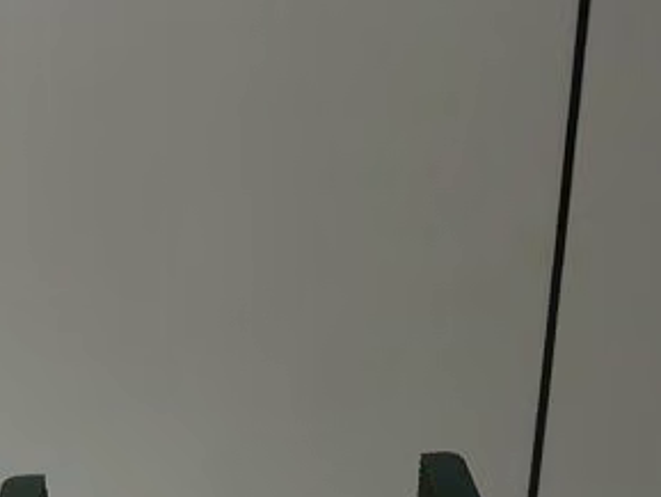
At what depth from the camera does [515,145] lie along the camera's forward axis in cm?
35.5

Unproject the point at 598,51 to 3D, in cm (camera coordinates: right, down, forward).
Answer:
(9.5, -7.1, 33.8)

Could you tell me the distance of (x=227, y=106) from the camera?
0.363 meters

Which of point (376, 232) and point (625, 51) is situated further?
point (376, 232)

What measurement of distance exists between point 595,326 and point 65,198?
0.753ft

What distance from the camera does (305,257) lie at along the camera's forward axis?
1.261 ft

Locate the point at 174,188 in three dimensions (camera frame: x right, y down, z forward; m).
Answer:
(-0.067, -0.025, 0.380)

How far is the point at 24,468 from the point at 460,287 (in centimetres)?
24.2

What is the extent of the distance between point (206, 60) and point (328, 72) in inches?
1.92

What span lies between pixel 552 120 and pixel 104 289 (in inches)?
8.05

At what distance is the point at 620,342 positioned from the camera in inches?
14.98

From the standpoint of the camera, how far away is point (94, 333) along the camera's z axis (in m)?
0.413

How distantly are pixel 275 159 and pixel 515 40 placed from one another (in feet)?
0.337

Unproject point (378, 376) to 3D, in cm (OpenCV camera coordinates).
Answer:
(2.0, 5.6, 40.2)

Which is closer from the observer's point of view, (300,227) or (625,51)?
(625,51)

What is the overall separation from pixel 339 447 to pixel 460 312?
0.290ft

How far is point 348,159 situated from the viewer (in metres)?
0.365

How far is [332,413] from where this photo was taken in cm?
41.2

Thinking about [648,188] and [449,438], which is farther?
[449,438]

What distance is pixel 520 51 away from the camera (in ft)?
1.119

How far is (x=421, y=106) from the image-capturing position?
0.354m
